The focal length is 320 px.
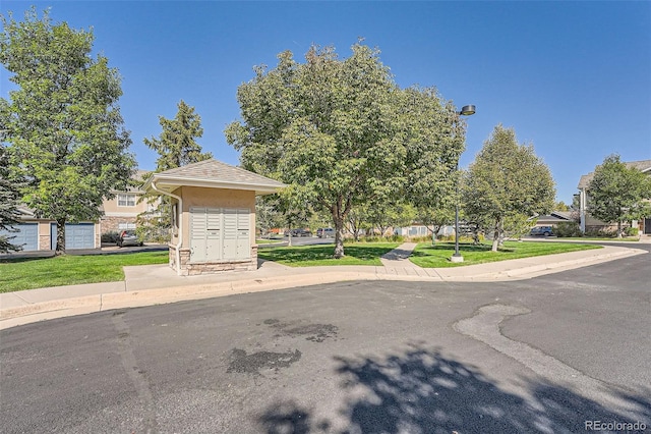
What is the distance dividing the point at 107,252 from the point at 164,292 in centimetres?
1909

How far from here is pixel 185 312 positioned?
247 inches

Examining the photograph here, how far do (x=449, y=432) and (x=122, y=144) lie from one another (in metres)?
22.5

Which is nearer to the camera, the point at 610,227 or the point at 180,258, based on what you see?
the point at 180,258

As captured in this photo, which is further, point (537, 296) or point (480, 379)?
point (537, 296)

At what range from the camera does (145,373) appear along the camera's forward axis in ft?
12.1

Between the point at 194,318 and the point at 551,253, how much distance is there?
18949mm

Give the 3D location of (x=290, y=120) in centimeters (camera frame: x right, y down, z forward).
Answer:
(-154, -422, 1406)

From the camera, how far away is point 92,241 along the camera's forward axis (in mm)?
30531

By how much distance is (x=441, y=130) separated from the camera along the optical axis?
575 inches

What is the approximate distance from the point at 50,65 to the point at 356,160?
17.4 m

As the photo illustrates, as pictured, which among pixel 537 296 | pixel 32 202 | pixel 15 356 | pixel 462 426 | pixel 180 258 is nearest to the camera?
pixel 462 426

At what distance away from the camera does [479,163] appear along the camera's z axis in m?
18.8

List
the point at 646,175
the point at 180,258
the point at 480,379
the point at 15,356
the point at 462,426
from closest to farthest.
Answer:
the point at 462,426 → the point at 480,379 → the point at 15,356 → the point at 180,258 → the point at 646,175

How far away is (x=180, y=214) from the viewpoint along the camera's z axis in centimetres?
1018

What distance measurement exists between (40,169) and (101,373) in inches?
645

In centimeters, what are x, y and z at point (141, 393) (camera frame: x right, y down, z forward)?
(-185, 178, 323)

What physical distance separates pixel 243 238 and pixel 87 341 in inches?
254

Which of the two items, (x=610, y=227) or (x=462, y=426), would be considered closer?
(x=462, y=426)

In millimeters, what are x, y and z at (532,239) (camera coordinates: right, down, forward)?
(22235, 2458, 34406)

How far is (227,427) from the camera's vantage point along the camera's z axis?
268 cm

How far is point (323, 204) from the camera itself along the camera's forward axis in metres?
14.9

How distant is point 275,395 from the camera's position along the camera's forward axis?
10.4ft
